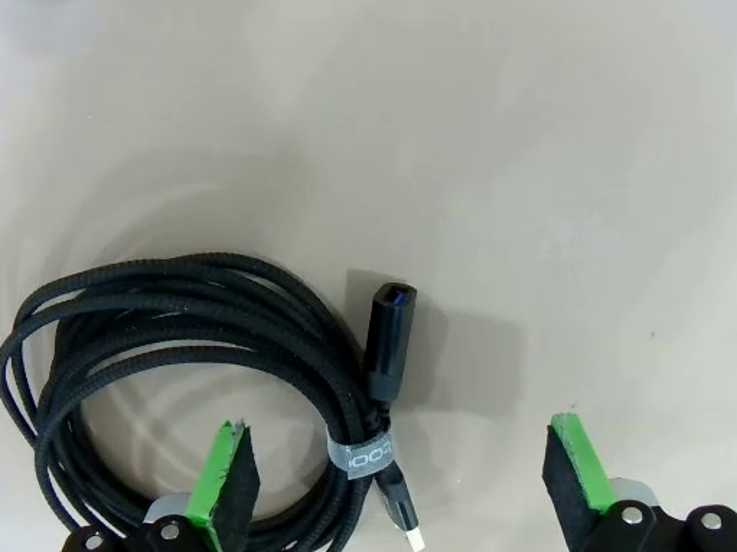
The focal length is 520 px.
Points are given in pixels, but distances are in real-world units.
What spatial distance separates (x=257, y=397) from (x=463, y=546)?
0.100 m

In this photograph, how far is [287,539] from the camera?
165mm

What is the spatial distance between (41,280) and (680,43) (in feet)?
0.717

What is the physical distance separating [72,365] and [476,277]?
0.407 ft

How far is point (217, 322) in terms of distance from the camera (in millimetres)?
135

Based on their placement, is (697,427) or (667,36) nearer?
(667,36)

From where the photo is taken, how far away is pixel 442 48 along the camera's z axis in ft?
0.440

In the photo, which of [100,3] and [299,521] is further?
[299,521]

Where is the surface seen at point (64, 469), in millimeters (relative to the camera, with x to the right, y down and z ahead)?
(-107, 66, 153)

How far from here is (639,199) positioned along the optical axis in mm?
147

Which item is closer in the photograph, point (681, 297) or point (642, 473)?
point (681, 297)

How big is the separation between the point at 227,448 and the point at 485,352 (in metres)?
0.083

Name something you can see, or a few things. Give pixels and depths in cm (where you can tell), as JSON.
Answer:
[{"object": "tan table", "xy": [590, 154], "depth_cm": 14.3}, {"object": "black braided cable", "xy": [156, 278]}]

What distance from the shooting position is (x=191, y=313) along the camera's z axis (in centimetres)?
13.4

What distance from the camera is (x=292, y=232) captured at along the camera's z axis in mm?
148

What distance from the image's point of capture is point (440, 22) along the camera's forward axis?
0.433 feet

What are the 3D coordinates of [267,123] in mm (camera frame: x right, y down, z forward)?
(-28, -42, 139)

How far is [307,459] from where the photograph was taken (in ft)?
0.554
